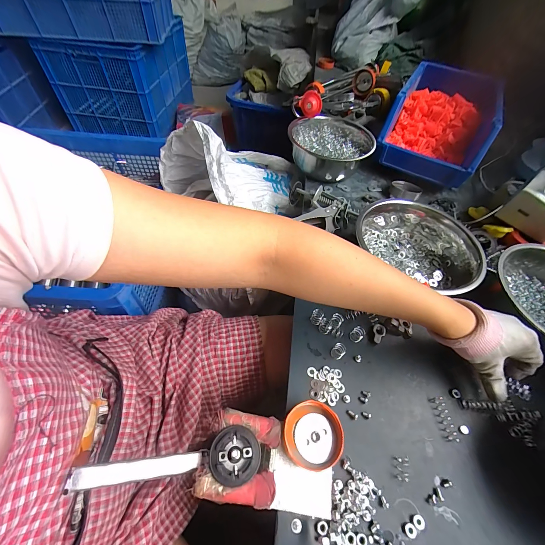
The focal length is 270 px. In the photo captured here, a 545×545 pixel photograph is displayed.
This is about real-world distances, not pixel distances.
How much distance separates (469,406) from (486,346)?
0.330ft

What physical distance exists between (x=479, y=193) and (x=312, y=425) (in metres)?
0.610

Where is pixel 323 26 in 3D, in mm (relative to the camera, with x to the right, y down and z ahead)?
(207, -1003, 1086)

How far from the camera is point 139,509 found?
0.321 meters

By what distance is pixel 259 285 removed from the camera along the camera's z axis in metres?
0.280

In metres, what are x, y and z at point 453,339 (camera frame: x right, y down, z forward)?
(0.194, 0.071, 0.284)

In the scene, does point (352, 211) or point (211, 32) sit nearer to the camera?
point (352, 211)

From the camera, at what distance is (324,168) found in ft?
1.789

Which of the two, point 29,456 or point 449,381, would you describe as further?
point 449,381

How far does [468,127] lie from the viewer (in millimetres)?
560

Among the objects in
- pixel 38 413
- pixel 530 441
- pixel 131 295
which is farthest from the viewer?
pixel 131 295

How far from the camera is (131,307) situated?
558 mm

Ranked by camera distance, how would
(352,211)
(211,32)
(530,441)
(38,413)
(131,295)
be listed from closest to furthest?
(38,413) → (530,441) → (352,211) → (131,295) → (211,32)

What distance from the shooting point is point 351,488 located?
0.890ft

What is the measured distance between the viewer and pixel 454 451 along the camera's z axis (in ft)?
0.989

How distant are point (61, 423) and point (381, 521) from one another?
30.4 cm

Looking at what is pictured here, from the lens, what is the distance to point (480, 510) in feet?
0.893

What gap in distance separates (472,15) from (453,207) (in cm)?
86.1

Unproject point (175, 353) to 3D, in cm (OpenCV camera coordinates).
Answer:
(-15.2, 12.7, 41.8)

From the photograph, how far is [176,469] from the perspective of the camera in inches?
9.90

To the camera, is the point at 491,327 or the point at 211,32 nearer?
the point at 491,327

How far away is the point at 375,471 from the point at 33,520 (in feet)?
0.982

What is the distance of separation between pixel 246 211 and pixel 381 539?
33.8cm
